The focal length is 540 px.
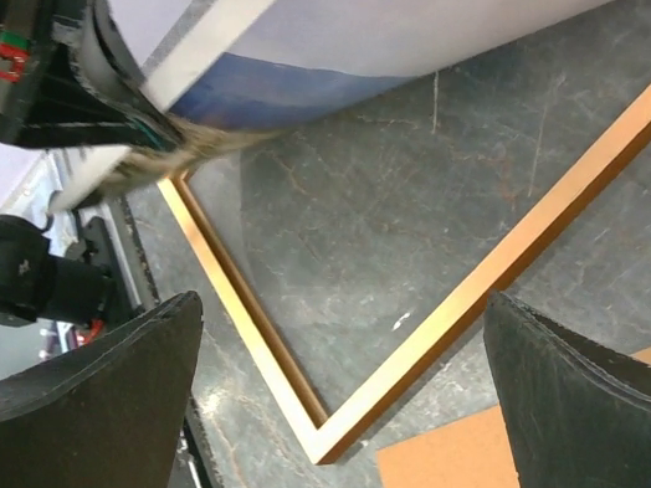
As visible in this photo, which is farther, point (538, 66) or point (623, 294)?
point (538, 66)

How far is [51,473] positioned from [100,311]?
0.506 metres

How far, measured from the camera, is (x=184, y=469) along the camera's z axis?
0.436 metres

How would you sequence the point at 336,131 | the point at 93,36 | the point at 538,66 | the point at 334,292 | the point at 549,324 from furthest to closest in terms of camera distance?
1. the point at 336,131
2. the point at 334,292
3. the point at 538,66
4. the point at 93,36
5. the point at 549,324

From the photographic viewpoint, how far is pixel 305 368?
393mm

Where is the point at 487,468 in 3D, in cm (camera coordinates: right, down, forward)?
(8.9, 12.3, 28.9)

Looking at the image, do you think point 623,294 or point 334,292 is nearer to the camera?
point 623,294

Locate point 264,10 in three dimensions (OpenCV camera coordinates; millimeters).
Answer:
(-24, -90, 207)

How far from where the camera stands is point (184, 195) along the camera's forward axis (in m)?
0.528

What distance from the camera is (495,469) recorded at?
0.940 feet

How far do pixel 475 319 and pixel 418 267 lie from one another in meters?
0.054

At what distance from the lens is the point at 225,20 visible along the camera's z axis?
211 mm

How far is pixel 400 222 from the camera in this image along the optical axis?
378 millimetres

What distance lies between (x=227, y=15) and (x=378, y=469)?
27.3 centimetres

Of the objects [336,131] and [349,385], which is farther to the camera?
[336,131]

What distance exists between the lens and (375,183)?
0.401 m

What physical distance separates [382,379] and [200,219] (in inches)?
10.15

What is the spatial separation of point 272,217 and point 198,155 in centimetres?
14.4

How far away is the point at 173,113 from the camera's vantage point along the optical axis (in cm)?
26.4

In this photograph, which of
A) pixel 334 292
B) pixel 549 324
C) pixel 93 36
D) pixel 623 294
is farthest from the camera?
pixel 334 292

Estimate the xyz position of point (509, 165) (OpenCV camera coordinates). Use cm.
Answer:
(11.9, -5.0, 34.0)

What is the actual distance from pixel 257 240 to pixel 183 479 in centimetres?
20.2

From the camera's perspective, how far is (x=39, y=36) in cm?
17.0
